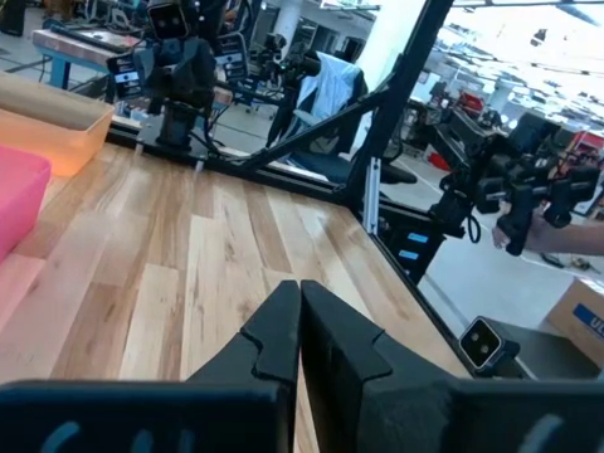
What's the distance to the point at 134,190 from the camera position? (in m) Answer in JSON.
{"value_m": 0.557}
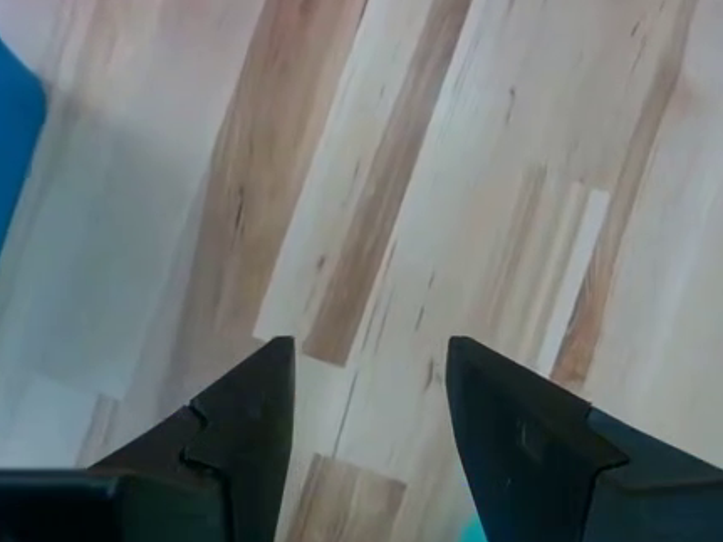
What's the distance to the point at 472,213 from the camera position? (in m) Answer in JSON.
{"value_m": 0.246}
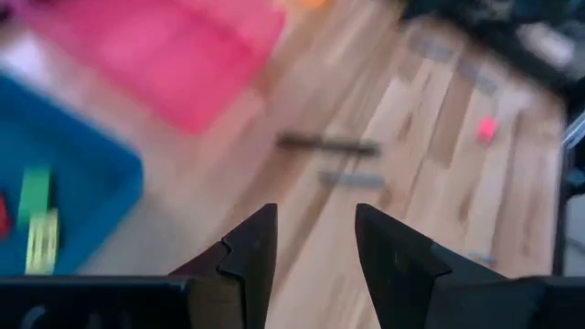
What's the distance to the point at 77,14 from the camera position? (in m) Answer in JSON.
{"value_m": 0.351}
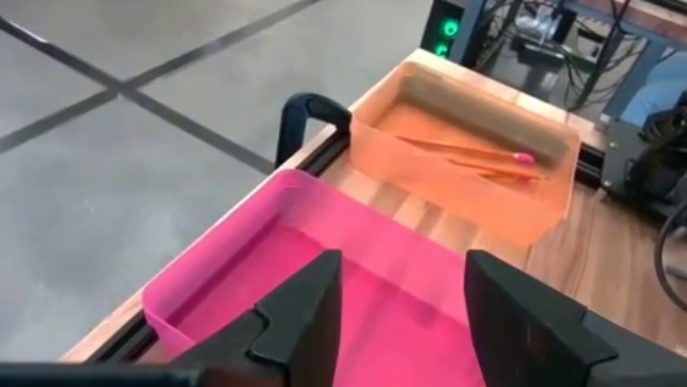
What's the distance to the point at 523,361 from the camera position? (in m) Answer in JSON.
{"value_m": 0.075}
